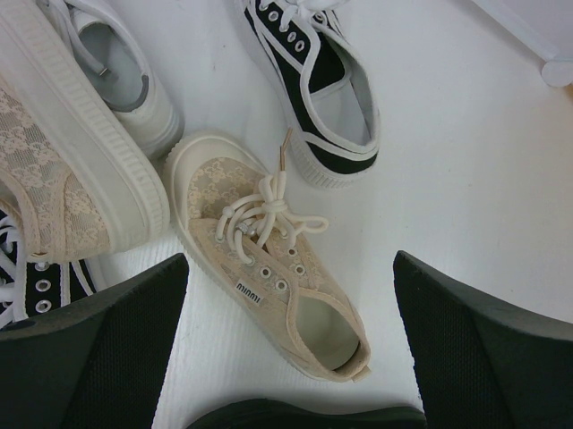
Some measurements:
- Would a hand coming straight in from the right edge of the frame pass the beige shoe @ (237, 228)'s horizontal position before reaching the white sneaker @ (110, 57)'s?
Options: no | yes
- yes
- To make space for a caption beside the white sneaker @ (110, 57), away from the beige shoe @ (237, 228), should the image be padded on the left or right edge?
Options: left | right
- left
